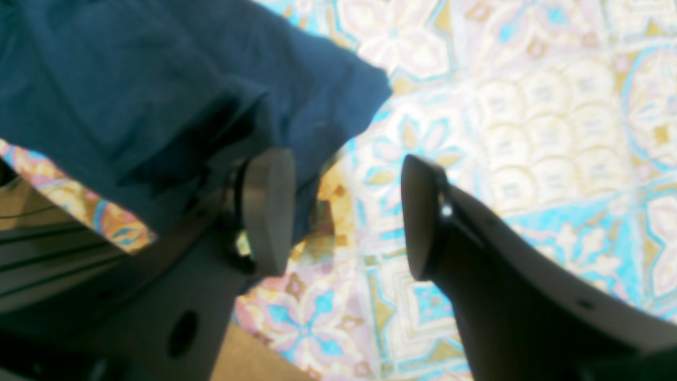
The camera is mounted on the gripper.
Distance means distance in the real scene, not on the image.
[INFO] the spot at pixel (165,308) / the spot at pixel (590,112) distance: 24 cm.
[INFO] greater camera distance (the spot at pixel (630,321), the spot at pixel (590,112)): The spot at pixel (590,112).
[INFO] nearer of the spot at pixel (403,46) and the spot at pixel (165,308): The spot at pixel (165,308).
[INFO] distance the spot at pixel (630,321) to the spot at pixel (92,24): 27 cm.
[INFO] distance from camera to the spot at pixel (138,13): 19 cm.
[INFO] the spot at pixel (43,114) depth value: 17 cm.
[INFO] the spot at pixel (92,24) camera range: 18 cm.
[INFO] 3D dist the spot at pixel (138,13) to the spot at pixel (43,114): 8 cm.
